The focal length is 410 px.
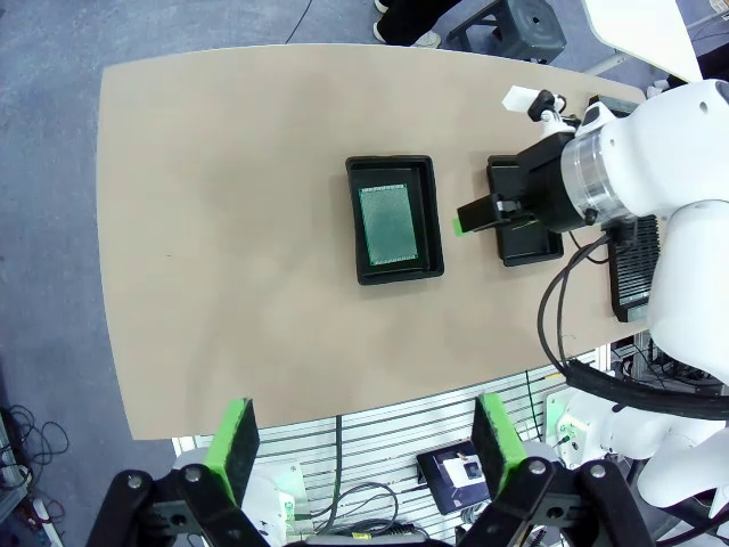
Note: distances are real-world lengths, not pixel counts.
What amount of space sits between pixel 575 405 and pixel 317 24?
5.330 feet

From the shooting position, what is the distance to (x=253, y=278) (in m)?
0.583

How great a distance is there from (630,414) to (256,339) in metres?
0.787

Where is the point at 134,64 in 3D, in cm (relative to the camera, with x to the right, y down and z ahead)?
(-36.7, -34.2, 51.9)

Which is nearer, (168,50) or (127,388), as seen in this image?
(127,388)

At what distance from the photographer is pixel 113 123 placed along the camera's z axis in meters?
0.516

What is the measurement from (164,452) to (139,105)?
51.79 inches

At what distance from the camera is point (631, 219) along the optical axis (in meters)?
0.302

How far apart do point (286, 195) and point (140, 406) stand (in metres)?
0.393

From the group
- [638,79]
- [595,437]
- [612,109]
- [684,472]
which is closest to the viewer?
[684,472]

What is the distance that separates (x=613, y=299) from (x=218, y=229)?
2.544 feet

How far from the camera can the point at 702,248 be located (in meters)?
0.219

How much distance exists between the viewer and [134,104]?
0.524 m

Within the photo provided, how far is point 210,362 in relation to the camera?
56.9 cm

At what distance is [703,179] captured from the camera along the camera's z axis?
204 millimetres

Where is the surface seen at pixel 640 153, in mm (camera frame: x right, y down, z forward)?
(205, -93, 246)

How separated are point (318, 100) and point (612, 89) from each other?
693mm

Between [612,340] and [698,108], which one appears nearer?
[698,108]

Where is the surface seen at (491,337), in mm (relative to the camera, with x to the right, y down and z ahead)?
(221, 104, 689)

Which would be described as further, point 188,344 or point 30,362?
point 30,362

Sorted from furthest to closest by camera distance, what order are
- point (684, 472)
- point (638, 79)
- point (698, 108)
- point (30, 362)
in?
point (638, 79) → point (30, 362) → point (684, 472) → point (698, 108)

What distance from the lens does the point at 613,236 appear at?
33.1 cm

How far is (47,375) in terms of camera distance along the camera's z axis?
122.0 centimetres
